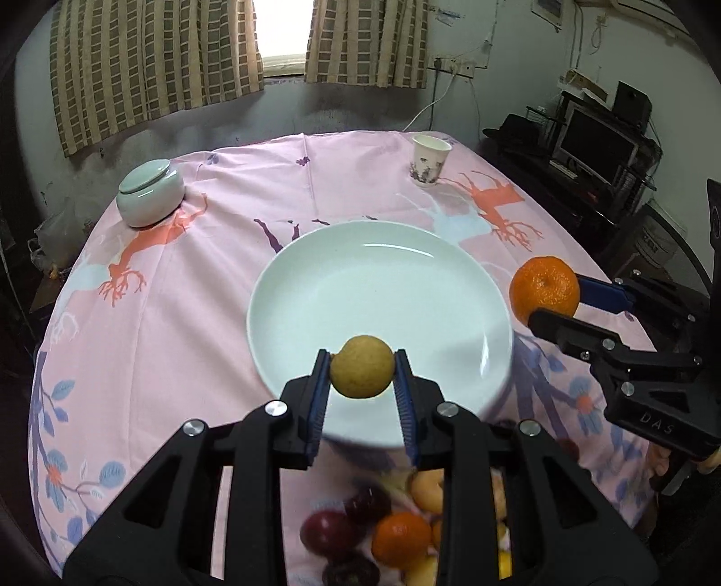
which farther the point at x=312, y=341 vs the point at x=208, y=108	The point at x=208, y=108
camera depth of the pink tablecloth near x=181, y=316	26.2 cm
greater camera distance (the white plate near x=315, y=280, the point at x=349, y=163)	The point at x=349, y=163
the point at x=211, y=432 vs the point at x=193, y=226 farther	The point at x=193, y=226
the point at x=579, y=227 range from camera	77.8 cm
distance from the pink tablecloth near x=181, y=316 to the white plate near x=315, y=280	16.1 cm
